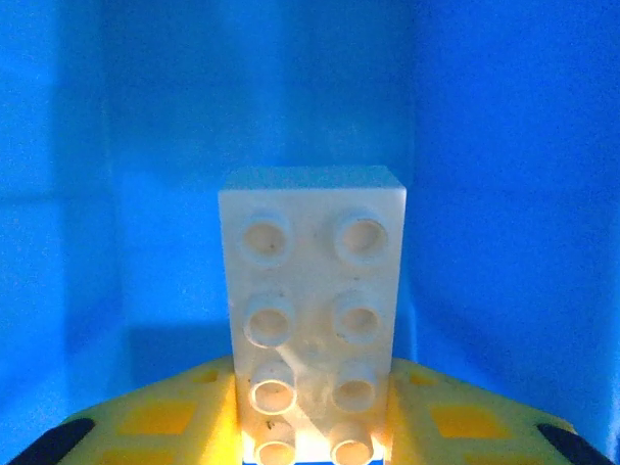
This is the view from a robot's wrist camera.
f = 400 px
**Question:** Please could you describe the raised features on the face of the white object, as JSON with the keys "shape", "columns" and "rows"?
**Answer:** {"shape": "round hollow studs", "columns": 2, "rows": 4}

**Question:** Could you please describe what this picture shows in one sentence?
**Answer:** A white toy building brick with two columns of round studs is held between the yellow fingers of a gripper, with a bright blue surface and blue walls behind it.

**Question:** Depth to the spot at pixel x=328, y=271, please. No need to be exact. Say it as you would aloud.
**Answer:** Seven centimetres

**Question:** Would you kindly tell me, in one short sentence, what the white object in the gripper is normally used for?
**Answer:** It is normally used as a toy for building things by snapping it together with other bricks.

